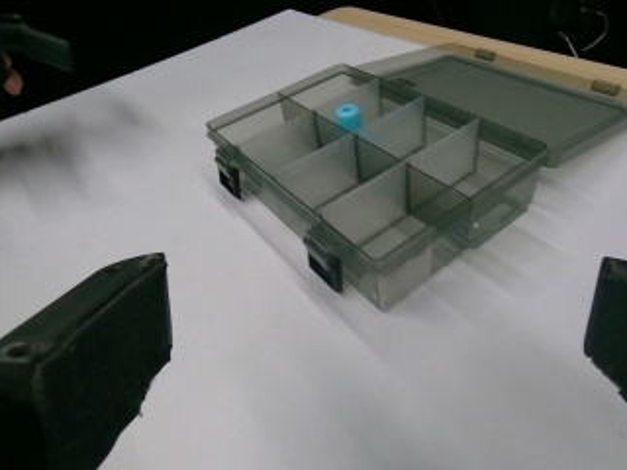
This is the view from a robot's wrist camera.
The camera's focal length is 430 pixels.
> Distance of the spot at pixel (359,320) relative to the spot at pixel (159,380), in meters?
approximately 0.105 meters
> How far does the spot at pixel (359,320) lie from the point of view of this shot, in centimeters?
approximately 22.0 centimeters
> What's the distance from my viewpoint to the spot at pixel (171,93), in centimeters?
approximately 48.9 centimeters
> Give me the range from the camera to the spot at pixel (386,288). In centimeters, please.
approximately 21.1 centimeters
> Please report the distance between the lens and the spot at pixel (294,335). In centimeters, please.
approximately 22.1 centimeters
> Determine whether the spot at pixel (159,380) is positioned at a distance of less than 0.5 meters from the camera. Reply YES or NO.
YES
